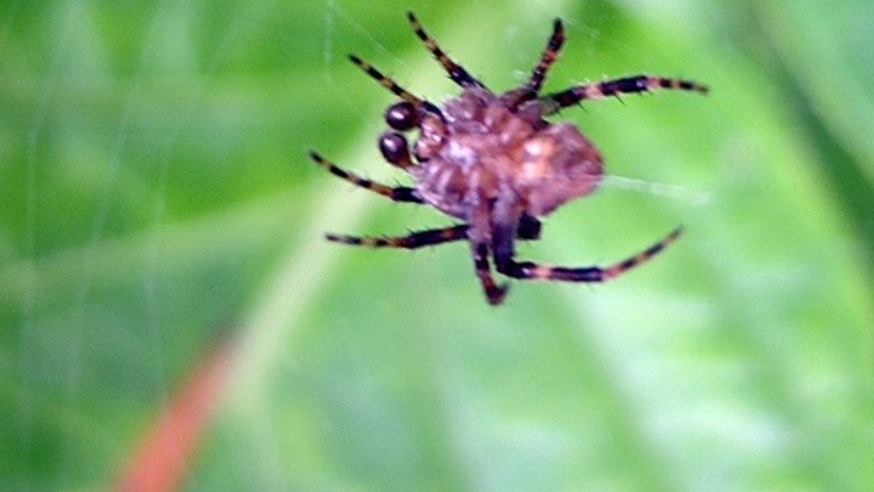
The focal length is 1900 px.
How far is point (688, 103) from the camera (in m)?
0.063
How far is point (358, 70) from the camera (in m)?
0.067
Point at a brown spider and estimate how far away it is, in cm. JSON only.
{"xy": [496, 164], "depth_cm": 7.3}
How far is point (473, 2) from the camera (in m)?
0.068
